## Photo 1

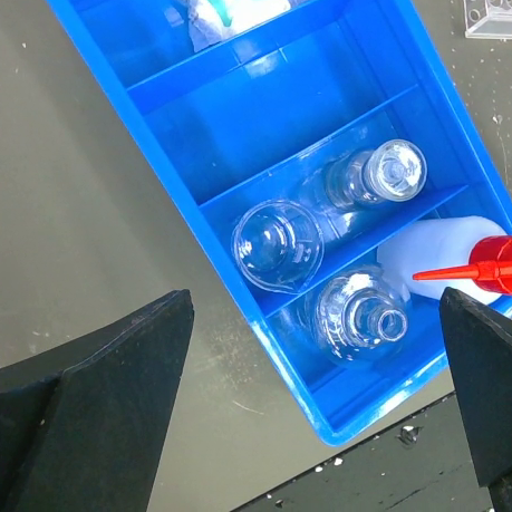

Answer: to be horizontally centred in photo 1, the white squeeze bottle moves left.
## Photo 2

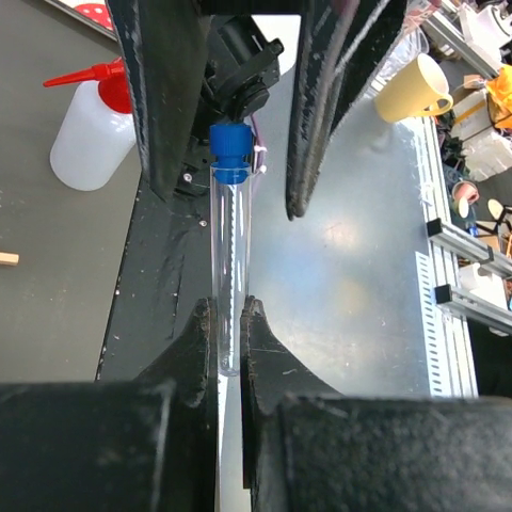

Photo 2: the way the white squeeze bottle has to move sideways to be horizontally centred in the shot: right.
